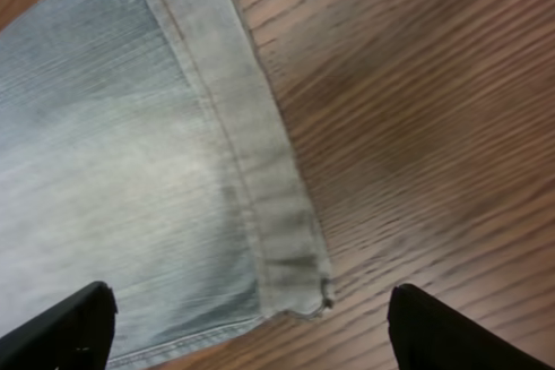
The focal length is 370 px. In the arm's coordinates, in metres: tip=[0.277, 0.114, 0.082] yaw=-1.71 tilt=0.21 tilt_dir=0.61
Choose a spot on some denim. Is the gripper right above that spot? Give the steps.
Denim: pixel (94, 160)
Where the gripper would land: (278, 191)
Offset right in the image ≈ -0.099 m
Offset up in the image ≈ 0.010 m
Image right, in the arm's axes = (cos(yaw), sin(yaw)) = (cos(-1.71), sin(-1.71)) = (-0.139, -0.990)
Image up, in the arm's axes = (-sin(yaw), cos(yaw)) = (0.990, -0.139)
Move = offset right · image right + offset up · image up = -0.099 · (-0.139, -0.990) + 0.010 · (0.990, -0.139) = (0.024, 0.097) m
Goal = tip + move = (0.277, 0.114) + (0.024, 0.097) = (0.301, 0.211) m
Length of the move = √(0.024² + 0.097²) = 0.100 m
Lined up (within 0.02 m)? 0.100 ≥ 0.02, so no
